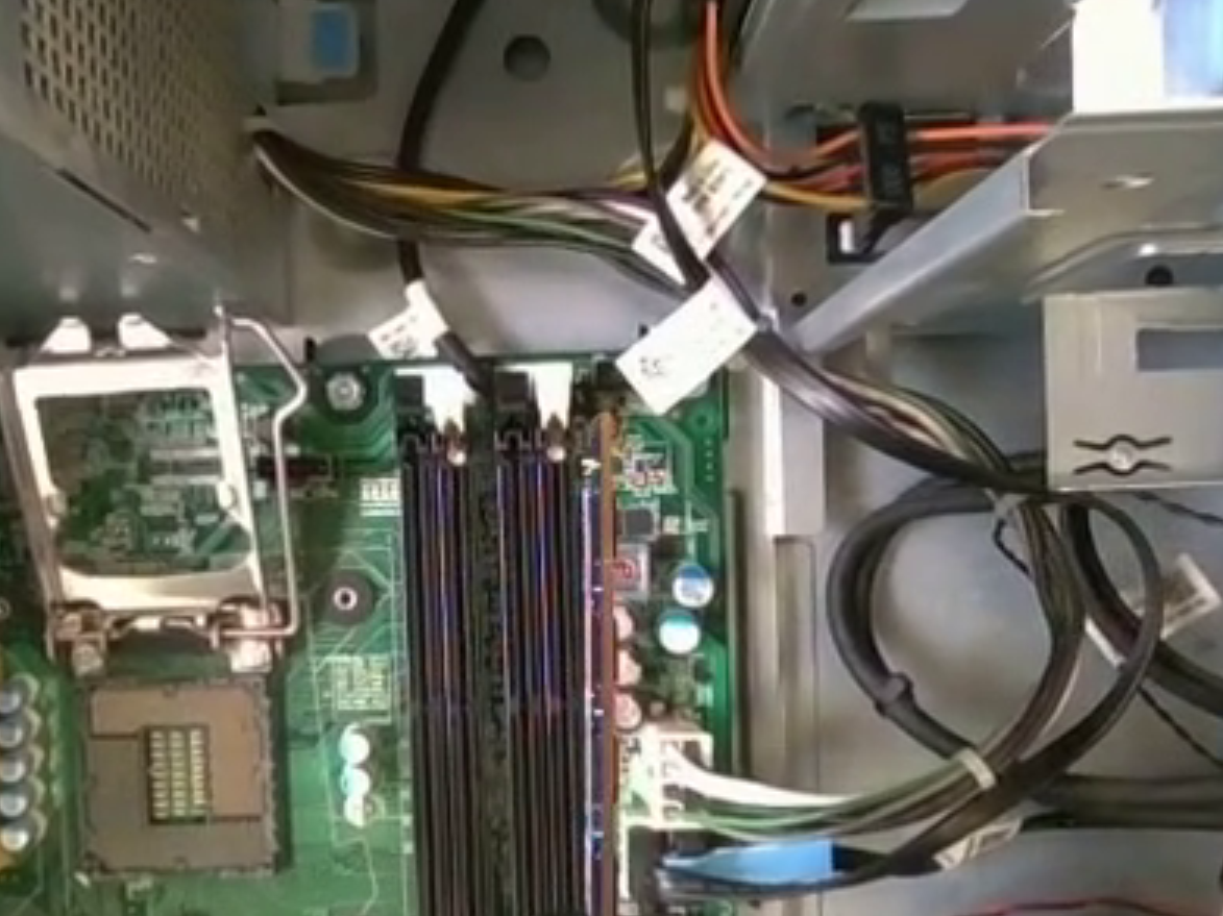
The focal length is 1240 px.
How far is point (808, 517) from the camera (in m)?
0.263
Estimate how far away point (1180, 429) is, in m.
0.213
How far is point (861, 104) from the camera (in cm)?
24.7
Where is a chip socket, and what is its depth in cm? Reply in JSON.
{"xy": [179, 754], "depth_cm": 26.5}
